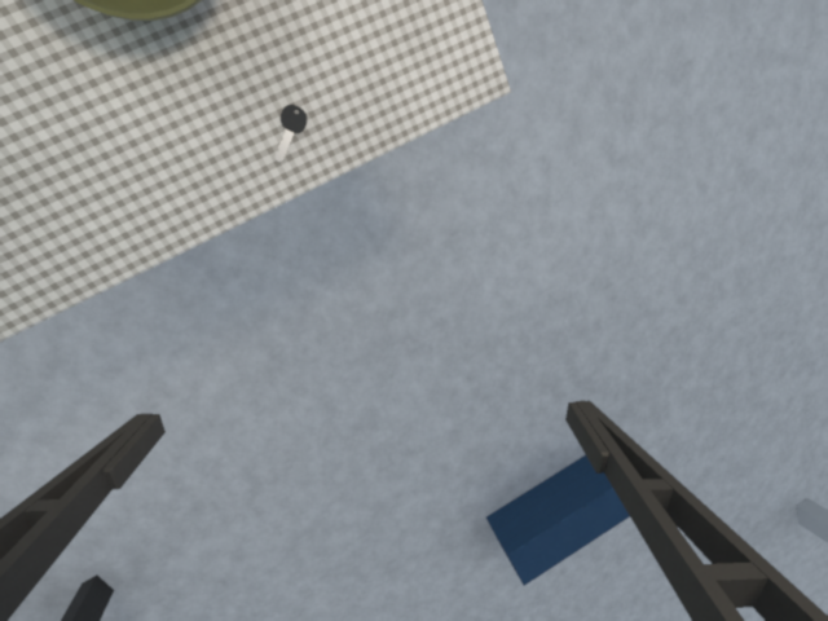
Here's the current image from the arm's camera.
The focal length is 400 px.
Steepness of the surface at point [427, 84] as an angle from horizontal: 0 degrees
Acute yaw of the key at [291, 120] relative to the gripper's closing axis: 64 degrees
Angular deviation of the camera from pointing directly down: 21 degrees
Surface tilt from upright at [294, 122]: 90 degrees
